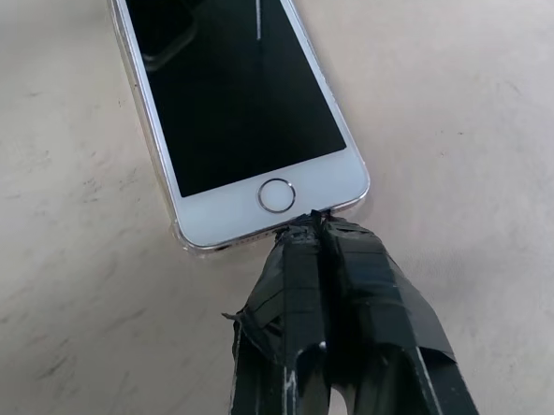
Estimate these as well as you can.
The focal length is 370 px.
The camera is separated from the point at (464, 216) by one hundred twenty-three millimetres.
Along the camera's viewing axis, the point at (148, 326) is one hundred five millimetres out.
From where the picture was taken, the point at (104, 299) is about one hundred six millimetres away.
By my estimate, the point at (428, 195) is one hundred twenty-four millimetres from the camera.
The point at (11, 150) lies at a distance from the point at (428, 195) of about one hundred thirty-seven millimetres.
